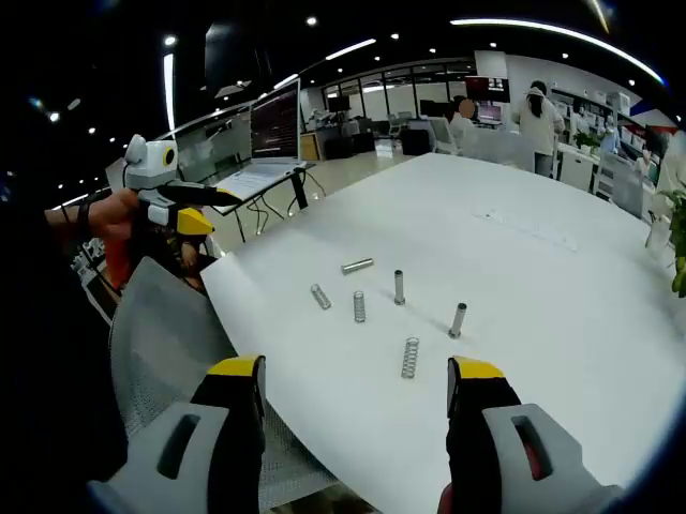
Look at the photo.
- Camera distance of the point at (x=333, y=115)?
Options: 270 cm | 157 cm | 462 cm | 791 cm
- 462 cm
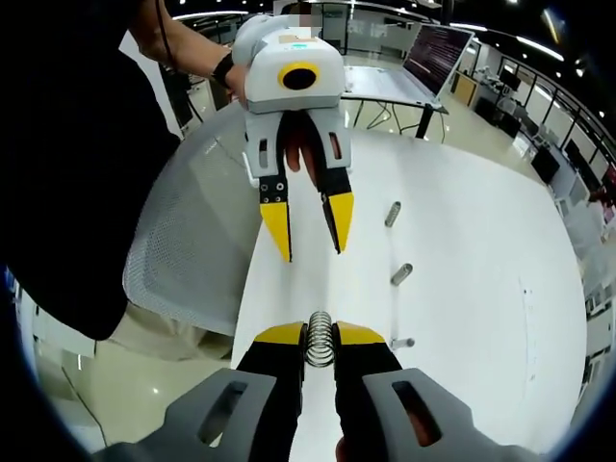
- Camera distance of the point at (x=222, y=72)?
Options: 17 cm | 116 cm | 61 cm | 32 cm
- 17 cm
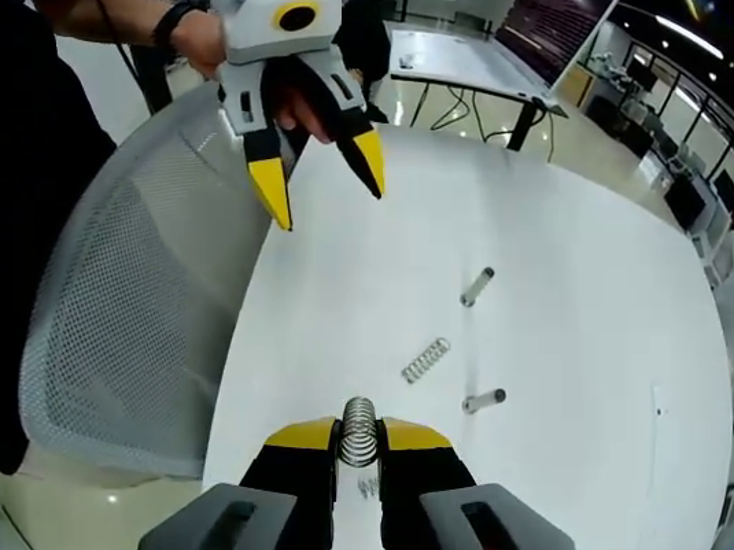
- Camera distance of the point at (x=316, y=354)?
Options: 3 cm | 13 cm | 6 cm | 26 cm
- 26 cm
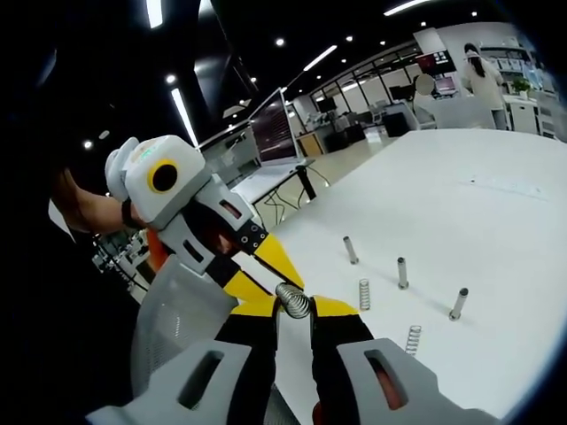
- Camera distance of the point at (x=349, y=220)?
Options: 99 cm | 45 cm | 147 cm | 67 cm
- 45 cm
